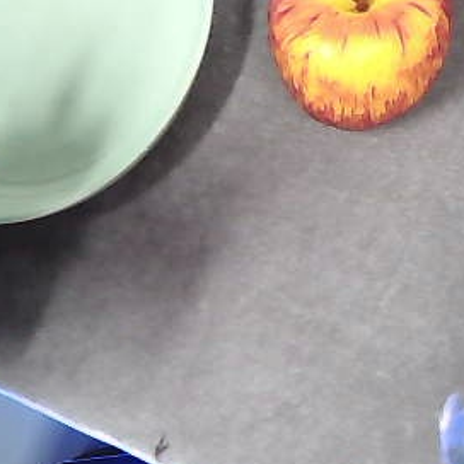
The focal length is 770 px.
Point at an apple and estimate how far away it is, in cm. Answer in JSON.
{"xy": [360, 24], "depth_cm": 27.6}
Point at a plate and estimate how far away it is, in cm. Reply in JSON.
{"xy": [55, 16], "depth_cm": 41.4}
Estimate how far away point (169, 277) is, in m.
0.349
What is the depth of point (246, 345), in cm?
32.7
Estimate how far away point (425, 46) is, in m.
0.277
